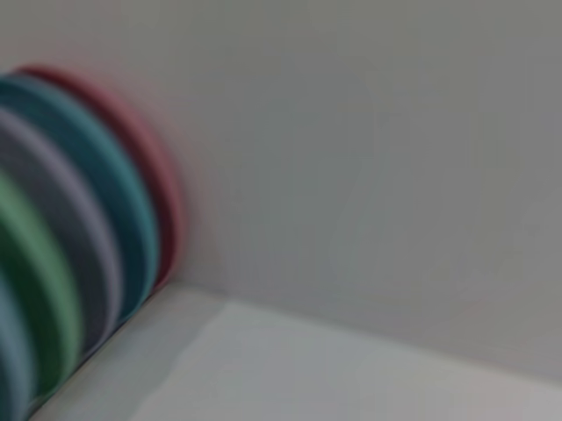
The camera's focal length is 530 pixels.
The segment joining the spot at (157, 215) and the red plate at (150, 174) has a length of 1.1 inches.
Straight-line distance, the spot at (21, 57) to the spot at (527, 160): 12.8 inches.
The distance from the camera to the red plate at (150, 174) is 13.9 inches.
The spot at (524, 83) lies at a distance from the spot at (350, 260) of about 5.9 inches.
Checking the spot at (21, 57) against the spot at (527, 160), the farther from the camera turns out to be the spot at (21, 57).
